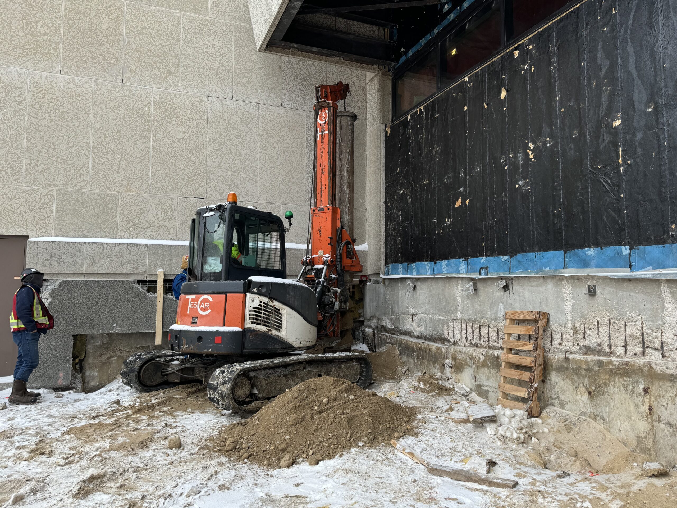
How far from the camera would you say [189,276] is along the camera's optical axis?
243 inches

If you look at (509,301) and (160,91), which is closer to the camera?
(509,301)

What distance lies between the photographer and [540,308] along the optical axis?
5191mm

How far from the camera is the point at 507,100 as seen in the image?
19.3 feet

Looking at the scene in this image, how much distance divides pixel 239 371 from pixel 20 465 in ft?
6.90

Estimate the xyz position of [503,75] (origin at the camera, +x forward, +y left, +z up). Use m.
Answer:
(5.97, -2.12, 2.28)

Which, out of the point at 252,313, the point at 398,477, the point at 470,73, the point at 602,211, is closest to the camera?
the point at 398,477

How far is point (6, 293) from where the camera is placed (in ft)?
23.4

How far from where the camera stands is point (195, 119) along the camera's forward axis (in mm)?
8297

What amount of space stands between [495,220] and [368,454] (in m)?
3.39

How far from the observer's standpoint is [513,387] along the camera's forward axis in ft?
16.8

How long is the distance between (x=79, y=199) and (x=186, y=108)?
237 cm

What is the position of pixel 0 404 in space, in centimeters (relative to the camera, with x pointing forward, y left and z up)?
(608, 440, -195)

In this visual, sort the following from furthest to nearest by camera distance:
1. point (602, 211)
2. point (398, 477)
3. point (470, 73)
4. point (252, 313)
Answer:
1. point (470, 73)
2. point (252, 313)
3. point (602, 211)
4. point (398, 477)

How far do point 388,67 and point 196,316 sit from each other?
6.17 m

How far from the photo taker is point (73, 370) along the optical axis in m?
7.26

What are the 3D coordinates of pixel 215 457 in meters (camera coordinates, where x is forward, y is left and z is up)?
(4.08, 1.08, -1.78)

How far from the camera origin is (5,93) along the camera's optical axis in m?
7.19

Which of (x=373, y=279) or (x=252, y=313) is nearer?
(x=252, y=313)

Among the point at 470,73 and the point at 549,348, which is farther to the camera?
the point at 470,73

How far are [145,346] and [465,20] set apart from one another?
7.17m

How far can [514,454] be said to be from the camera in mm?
4277

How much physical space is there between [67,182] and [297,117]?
13.7 feet
